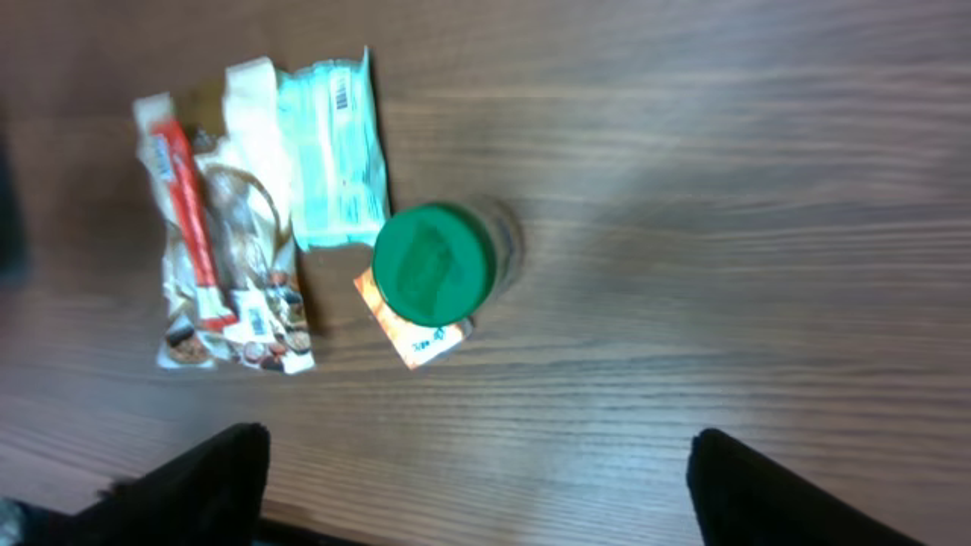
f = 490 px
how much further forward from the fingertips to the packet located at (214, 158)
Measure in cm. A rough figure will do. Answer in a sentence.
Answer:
The approach depth from the fingertips to the packet located at (214, 158) is about 29 centimetres.
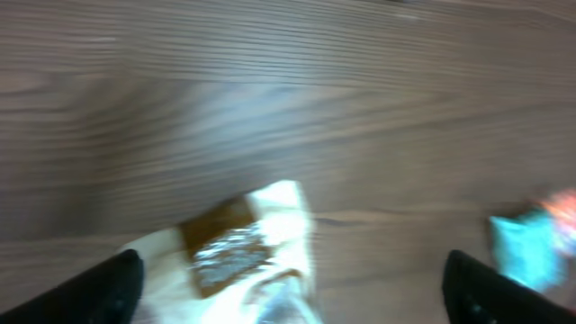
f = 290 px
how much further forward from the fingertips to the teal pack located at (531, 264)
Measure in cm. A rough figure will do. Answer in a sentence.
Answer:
The approach depth from the fingertips to the teal pack located at (531, 264) is about 19 centimetres.
